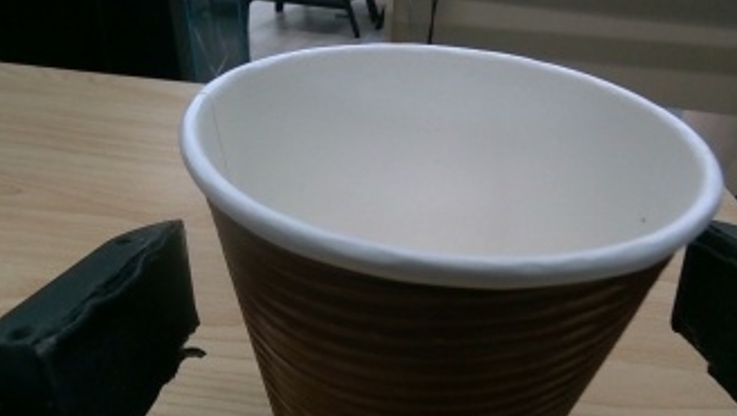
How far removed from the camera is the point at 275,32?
3.247 m

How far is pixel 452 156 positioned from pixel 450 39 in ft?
4.633

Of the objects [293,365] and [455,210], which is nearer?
[293,365]

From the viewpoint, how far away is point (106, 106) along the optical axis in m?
0.365

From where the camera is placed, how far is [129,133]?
327mm

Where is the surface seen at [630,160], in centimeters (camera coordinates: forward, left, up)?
(9.4, -5.2, 0.9)

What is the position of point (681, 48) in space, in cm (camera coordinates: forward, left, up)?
(130.8, -87.3, 44.4)

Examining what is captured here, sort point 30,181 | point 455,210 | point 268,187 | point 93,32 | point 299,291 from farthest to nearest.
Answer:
point 93,32 > point 30,181 > point 455,210 > point 268,187 > point 299,291

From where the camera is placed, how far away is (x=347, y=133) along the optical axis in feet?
0.401

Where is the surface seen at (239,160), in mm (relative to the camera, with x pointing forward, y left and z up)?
(100, 26, 9)

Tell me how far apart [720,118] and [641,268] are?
191.6 cm

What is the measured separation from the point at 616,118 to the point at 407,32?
1.433 m

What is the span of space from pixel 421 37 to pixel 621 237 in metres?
1.443

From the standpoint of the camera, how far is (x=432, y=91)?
124 mm

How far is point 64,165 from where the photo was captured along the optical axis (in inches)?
11.38

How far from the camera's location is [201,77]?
5.478 ft

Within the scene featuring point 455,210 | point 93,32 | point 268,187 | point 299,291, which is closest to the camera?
point 299,291

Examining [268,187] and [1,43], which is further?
[1,43]

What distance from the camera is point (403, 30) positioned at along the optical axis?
144.0 centimetres

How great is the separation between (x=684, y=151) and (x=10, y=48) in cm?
169.1

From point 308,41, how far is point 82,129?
2.912m

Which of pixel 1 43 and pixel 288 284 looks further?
pixel 1 43

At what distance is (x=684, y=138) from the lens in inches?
3.18
